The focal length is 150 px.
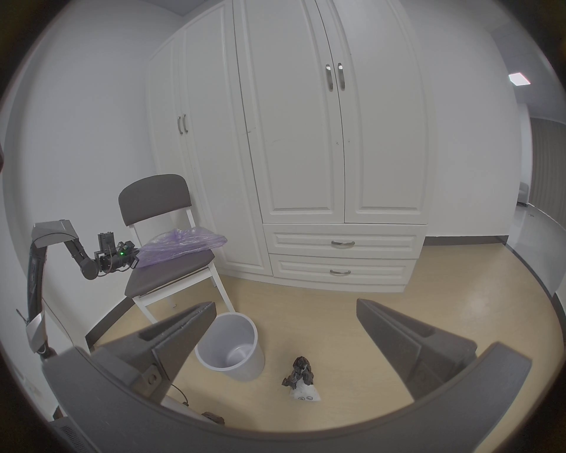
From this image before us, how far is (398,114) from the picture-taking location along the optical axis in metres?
0.404

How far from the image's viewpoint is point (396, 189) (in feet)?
1.728

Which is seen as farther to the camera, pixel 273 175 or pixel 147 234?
pixel 147 234

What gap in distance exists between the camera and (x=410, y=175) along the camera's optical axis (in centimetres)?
48.3

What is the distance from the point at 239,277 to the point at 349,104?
1.168 metres

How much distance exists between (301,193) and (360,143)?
0.314m

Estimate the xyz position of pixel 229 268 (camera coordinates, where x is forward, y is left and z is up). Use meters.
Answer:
(1.044, 0.384, -0.298)

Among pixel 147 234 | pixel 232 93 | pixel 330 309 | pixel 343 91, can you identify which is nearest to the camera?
pixel 343 91

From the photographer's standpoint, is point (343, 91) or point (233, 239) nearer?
point (343, 91)

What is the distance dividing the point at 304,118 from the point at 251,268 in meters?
0.877

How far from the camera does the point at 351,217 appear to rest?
635 millimetres

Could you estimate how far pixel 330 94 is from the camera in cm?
45.1

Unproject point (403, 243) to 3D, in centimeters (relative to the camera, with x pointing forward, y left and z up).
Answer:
(59.7, -56.0, -7.7)

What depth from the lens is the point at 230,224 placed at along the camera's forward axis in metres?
0.857

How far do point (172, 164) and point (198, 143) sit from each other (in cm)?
28.1

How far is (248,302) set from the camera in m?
0.855

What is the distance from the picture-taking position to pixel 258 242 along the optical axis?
0.849 meters

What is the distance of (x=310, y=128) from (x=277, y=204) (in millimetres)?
361

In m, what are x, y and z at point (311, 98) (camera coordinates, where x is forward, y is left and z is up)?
(0.478, -0.112, 0.493)

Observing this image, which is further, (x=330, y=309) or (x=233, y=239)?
(x=233, y=239)

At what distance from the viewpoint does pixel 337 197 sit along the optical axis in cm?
61.9

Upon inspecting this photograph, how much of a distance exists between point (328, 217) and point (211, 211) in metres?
0.660

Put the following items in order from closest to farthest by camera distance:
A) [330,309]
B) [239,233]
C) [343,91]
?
[343,91]
[330,309]
[239,233]
